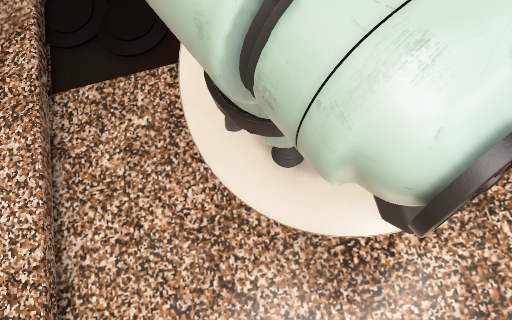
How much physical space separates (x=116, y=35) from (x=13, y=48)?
0.141m

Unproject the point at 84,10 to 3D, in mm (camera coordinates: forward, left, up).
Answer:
(700, 249, 217)

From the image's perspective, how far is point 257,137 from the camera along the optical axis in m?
0.357

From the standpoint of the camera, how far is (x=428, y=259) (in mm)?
533

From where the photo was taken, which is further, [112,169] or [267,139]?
[112,169]

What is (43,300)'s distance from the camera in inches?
21.23

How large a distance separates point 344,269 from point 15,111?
462 mm

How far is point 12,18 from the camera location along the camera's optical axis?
2.241ft

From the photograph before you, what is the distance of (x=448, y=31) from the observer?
0.357ft

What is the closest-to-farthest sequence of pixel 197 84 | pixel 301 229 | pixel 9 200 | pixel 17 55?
pixel 301 229, pixel 197 84, pixel 9 200, pixel 17 55

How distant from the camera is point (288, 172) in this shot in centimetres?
34.4

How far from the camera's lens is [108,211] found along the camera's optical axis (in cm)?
60.6

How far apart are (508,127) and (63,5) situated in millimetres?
721

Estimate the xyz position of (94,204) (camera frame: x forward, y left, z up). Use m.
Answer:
(0.612, 0.205, -0.057)

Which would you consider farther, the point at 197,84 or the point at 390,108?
the point at 197,84

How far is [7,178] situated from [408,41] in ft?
1.961

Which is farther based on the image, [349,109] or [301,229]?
[301,229]

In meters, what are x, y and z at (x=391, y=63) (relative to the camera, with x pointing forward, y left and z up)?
(0.110, -0.031, 0.022)

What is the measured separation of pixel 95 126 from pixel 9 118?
0.351 feet

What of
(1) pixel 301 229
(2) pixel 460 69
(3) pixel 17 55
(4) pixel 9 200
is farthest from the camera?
(3) pixel 17 55

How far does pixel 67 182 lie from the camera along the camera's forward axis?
0.628m

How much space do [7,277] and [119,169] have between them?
178mm

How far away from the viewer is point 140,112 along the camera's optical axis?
0.648m
